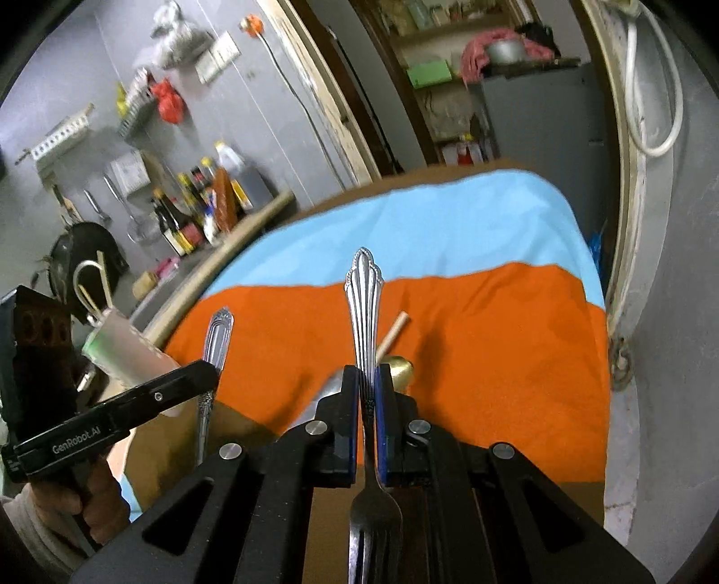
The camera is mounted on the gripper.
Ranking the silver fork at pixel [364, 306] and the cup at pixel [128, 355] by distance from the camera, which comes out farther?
When the silver fork at pixel [364, 306] and the cup at pixel [128, 355] are compared by camera distance, the farther is the cup.
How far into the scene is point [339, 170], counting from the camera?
The z-distance from the camera to point [339, 170] is 672 mm.
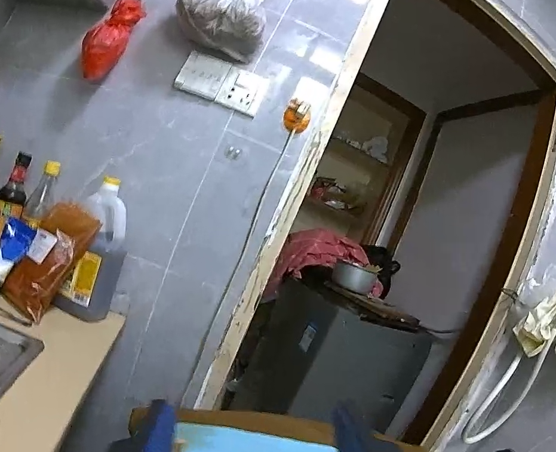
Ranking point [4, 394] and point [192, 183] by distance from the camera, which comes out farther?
When point [4, 394] and point [192, 183] are compared by camera distance, the farther is point [192, 183].
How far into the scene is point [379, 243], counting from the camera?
The z-distance from the camera to point [379, 243] is 2097 mm.
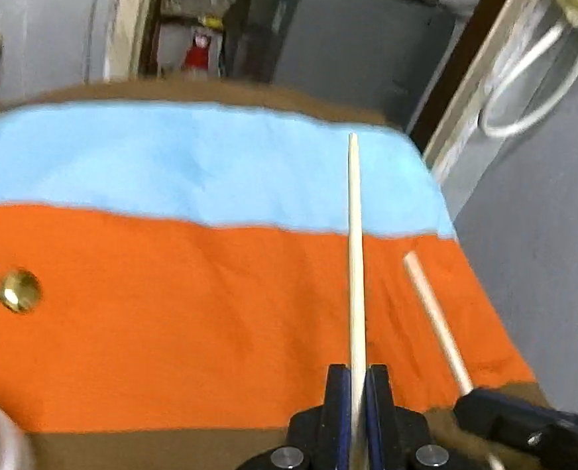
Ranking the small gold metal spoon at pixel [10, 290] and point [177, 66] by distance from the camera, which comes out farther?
When the small gold metal spoon at pixel [10, 290] and point [177, 66] are compared by camera distance, the farther is point [177, 66].
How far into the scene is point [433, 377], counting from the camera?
The z-distance from the camera to point [433, 377] is 248 mm.
